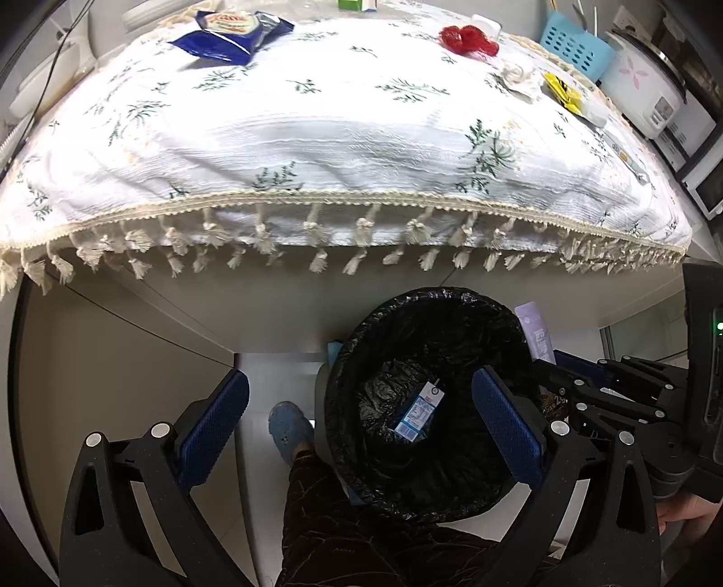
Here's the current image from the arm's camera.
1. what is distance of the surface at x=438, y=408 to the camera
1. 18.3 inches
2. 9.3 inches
1
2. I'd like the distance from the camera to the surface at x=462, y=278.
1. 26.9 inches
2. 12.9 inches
2
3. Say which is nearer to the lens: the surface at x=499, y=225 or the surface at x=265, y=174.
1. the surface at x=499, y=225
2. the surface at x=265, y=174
2
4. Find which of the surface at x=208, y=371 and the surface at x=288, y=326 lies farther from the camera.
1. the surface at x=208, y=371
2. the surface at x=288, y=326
1
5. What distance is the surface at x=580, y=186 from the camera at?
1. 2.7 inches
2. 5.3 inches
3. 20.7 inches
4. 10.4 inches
2
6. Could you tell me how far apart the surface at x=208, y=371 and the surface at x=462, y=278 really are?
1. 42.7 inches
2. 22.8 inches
2
